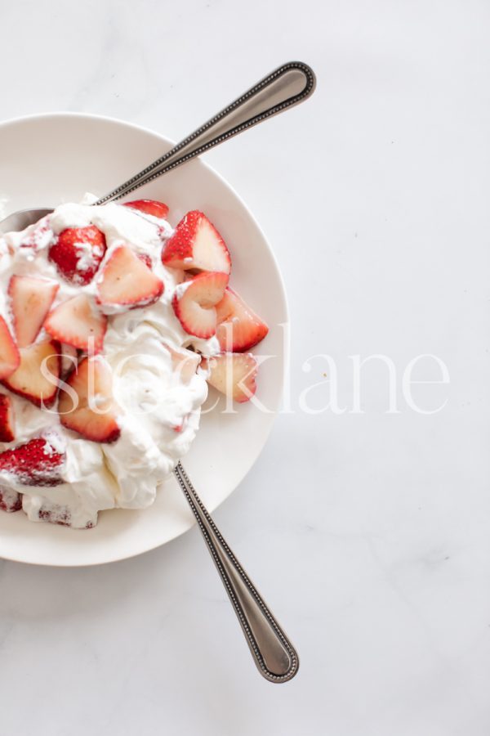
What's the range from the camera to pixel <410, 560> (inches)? 22.1 inches.
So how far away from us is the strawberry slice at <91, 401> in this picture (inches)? 18.4 inches.
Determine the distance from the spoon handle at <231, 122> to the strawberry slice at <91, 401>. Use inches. 5.8 inches.
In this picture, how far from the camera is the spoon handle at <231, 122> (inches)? 19.2 inches.
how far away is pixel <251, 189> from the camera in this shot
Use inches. 21.6 inches.
